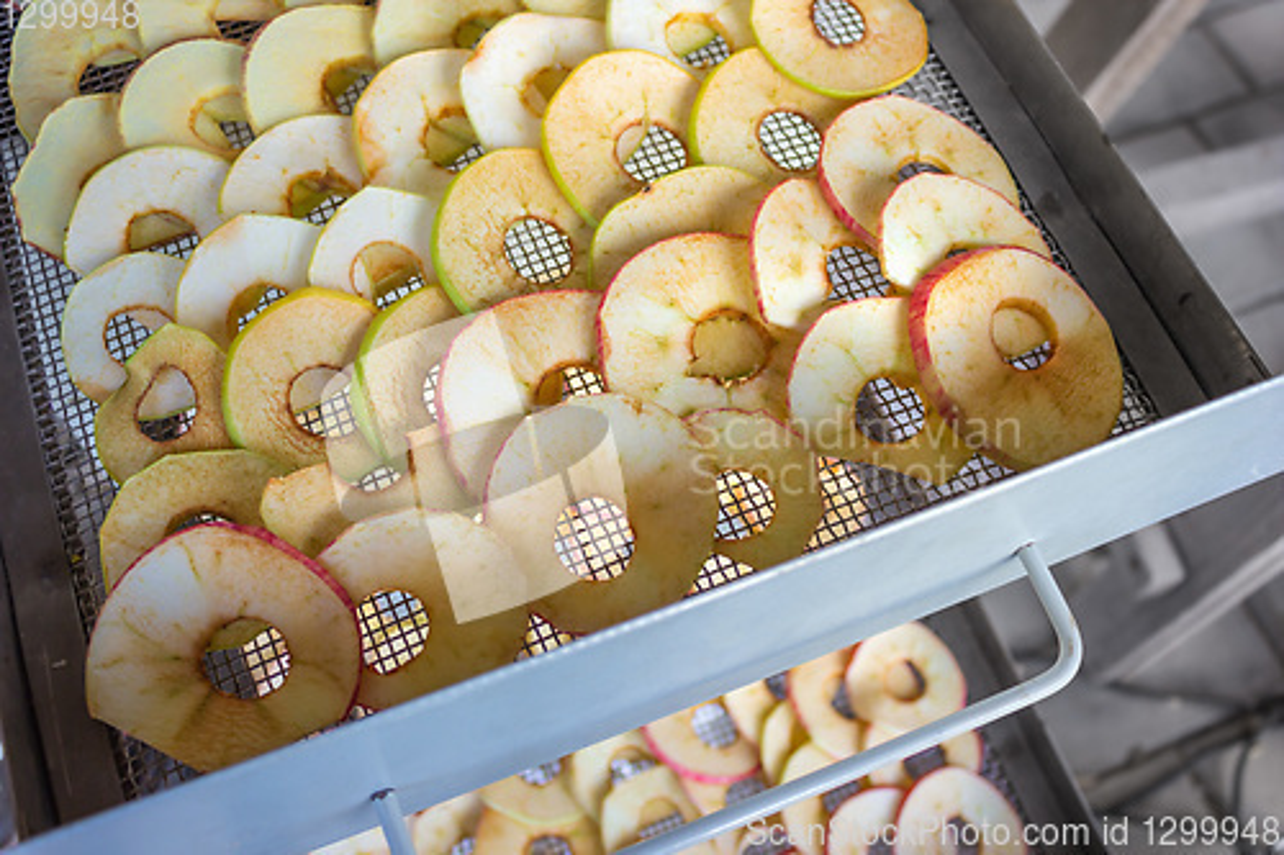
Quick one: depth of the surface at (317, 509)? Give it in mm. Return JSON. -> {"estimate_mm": 412}
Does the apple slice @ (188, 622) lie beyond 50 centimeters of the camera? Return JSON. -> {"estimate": false}
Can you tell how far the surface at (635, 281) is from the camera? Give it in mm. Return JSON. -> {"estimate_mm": 433}
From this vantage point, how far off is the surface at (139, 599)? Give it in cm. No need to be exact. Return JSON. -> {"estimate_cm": 39}
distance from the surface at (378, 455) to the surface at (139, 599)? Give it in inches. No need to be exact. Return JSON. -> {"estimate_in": 3}
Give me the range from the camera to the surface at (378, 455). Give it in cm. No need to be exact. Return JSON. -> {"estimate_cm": 43}
